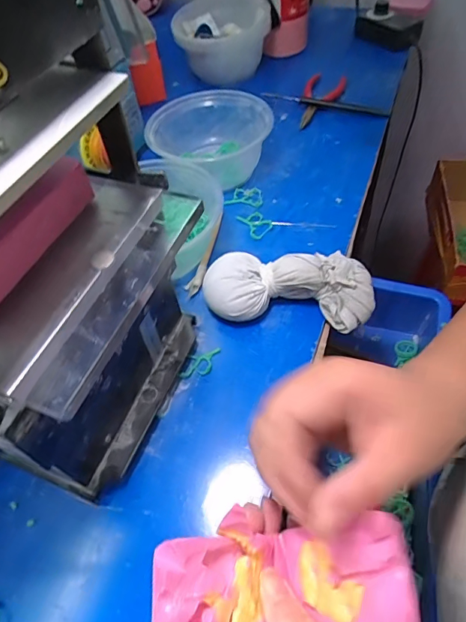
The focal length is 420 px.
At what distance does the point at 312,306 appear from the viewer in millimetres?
367

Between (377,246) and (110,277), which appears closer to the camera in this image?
(110,277)

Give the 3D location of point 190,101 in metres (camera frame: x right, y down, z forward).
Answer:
(-0.049, -0.243, 0.490)

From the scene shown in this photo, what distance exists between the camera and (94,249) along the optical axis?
0.714ft

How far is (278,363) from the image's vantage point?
0.340 m

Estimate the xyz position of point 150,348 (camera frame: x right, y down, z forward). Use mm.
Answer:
(-62, 29, 319)

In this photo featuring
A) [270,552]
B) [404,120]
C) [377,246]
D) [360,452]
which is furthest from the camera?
[377,246]

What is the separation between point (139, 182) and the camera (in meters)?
0.243

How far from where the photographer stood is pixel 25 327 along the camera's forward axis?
0.630 ft

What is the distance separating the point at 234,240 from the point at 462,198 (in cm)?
58.2

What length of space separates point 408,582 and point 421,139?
0.955 meters

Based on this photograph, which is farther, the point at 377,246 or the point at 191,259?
the point at 377,246

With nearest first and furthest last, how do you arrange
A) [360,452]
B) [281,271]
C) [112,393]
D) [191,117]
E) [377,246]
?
[360,452] → [112,393] → [281,271] → [191,117] → [377,246]

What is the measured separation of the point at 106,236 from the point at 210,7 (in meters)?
0.635

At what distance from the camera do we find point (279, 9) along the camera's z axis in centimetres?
59.3

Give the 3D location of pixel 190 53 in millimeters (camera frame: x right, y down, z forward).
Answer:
(-58, -352, 577)

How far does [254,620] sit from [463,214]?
2.756ft

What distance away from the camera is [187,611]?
0.169 meters

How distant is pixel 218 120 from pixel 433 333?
0.353 meters

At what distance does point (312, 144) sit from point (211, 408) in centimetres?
35.0

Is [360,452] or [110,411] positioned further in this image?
[110,411]

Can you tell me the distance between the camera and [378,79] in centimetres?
61.2

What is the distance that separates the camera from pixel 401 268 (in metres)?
1.161
